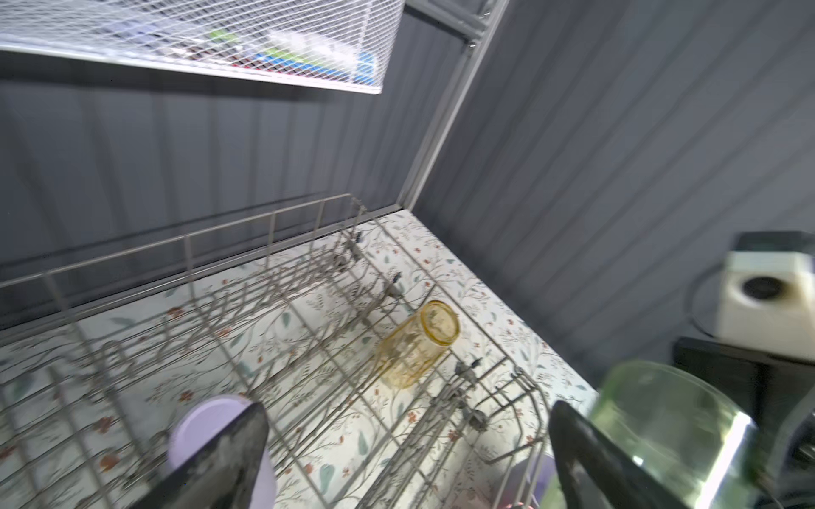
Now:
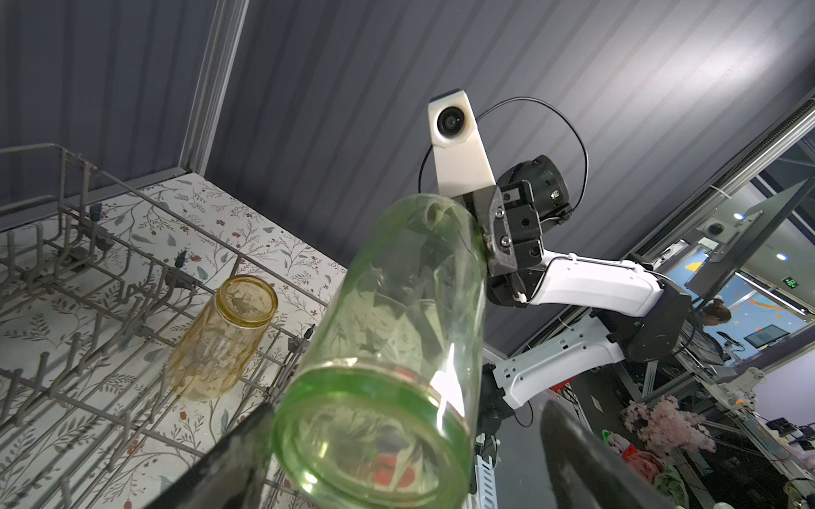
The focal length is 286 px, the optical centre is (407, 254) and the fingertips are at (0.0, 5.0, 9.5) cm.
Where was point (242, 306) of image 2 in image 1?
[432, 325]
